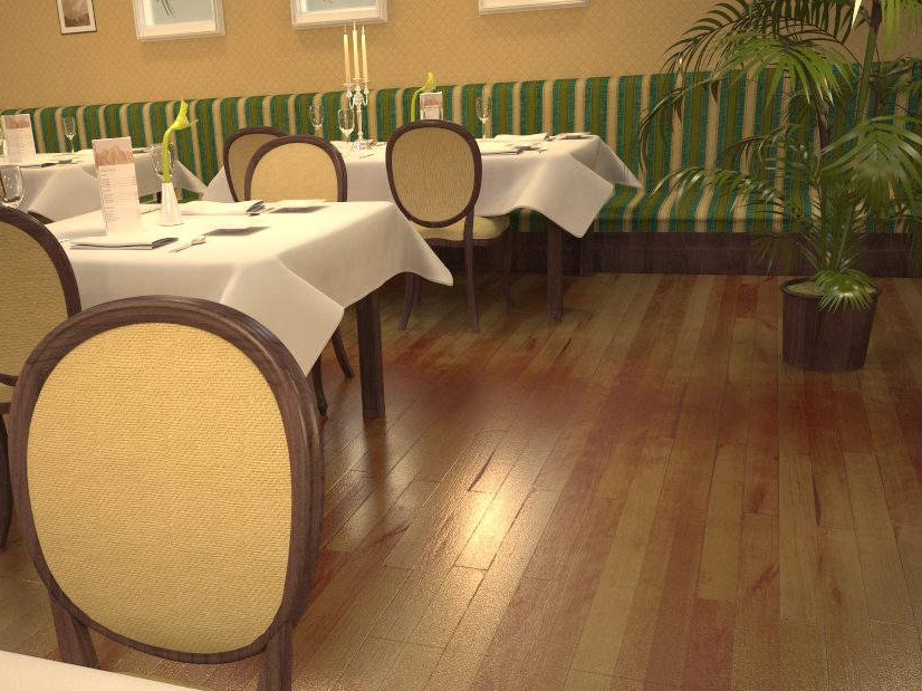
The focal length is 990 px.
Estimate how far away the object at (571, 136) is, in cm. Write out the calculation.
Edges: (555, 136), (592, 135)
Physical span: about 19.6 cm
Apparent span = sqrt((592 - 555)^2 + (136 - 135)^2) = 37 px
Distance from the camera = focal length * physical span / apparent span = 990 * 19.6 / 37 = 524.4 cm
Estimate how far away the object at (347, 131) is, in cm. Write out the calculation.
Edges: (344, 108), (350, 152)
Physical span: about 22.5 cm
Apparent span = sqrt((350 - 344)^2 + (152 - 108)^2) = 44 px
Distance from the camera = focal length * physical span / apparent span = 990 * 22.5 / 44 = 506.2 cm
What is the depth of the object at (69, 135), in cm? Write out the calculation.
Edges: (68, 117), (71, 161)
Physical span: about 28.0 cm
Apparent span = sqrt((71 - 68)^2 + (161 - 117)^2) = 44 px
Distance from the camera = focal length * physical span / apparent span = 990 * 28.0 / 44 = 630.0 cm
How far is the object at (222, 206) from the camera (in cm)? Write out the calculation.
Edges: (180, 207), (264, 206)
Physical span: about 28.3 cm
Apparent span = sqrt((264 - 180)^2 + (207 - 206)^2) = 84 px
Distance from the camera = focal length * physical span / apparent span = 990 * 28.3 / 84 = 333.5 cm
